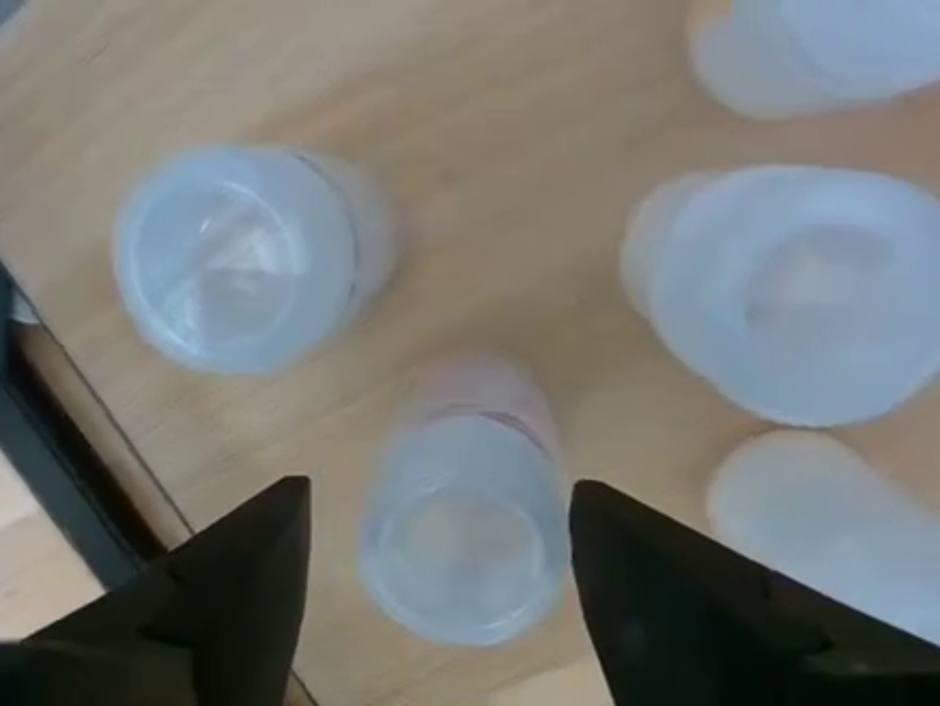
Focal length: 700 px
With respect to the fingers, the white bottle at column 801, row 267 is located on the right.
